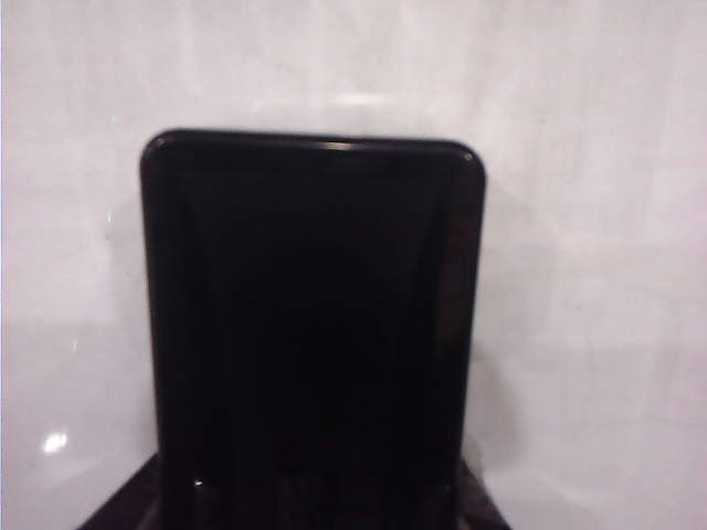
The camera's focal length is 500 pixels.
Give me the depth of the point at 403,222. 8.0 cm.
The eraser at 315,332 is how far from the camera? 8.3 cm.
What's the distance to the point at 201,511 from the camera position? 8.7 cm.
Say whether the point at 263,170 is located less than 10 cm from the camera that shot this. (Y/N) Y.
How far does the camera sit from the point at 219,203? 7.9 cm.
